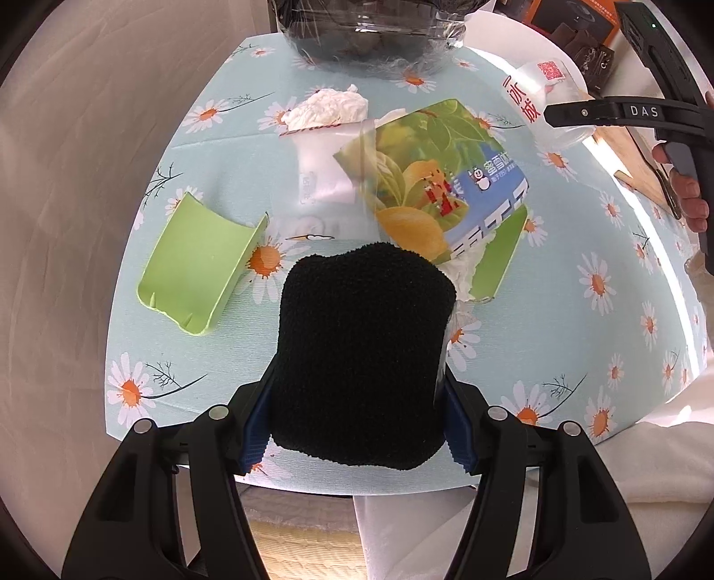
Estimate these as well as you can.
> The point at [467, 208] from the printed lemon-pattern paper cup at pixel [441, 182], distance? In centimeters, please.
2.2 cm
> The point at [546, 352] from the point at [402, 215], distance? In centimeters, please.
15.6 cm
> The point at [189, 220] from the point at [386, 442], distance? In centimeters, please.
18.3 cm
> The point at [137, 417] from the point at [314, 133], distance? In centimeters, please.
23.8 cm
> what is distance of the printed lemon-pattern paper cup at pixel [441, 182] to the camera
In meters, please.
0.138 m
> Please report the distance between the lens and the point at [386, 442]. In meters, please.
0.075 m
